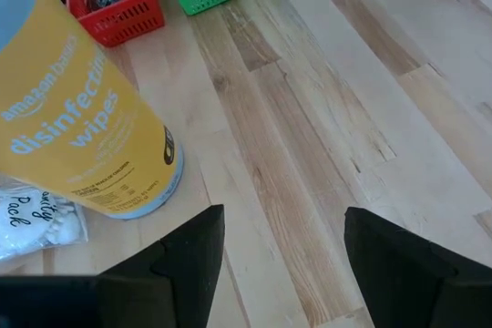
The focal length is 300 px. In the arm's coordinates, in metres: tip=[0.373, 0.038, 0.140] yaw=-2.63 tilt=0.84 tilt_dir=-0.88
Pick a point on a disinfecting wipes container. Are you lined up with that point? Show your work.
Disinfecting wipes container: pixel (75, 118)
Spot straight below the gripper: (305, 269)
Gap right in the image ≈ -0.122 m
Gap up in the image ≈ 0.069 m
Image right, in the arm's axes = (cos(yaw), sin(yaw)) = (cos(-2.63), sin(-2.63)) = (-0.872, -0.490)
Image up, in the arm's axes = (-sin(yaw), cos(yaw)) = (0.490, -0.872)
Move = gap right · image right + gap up · image up = -0.122 · (-0.872, -0.490) + 0.069 · (0.490, -0.872) = (0.140, 0.000) m
Target = tip + move = (0.373, 0.038) + (0.140, 0.000) = (0.513, 0.038) m
Length of the move = √(0.140² + 0.000²) = 0.140 m
Lined up (within 0.02 m)? 0.140 ≥ 0.02, so no
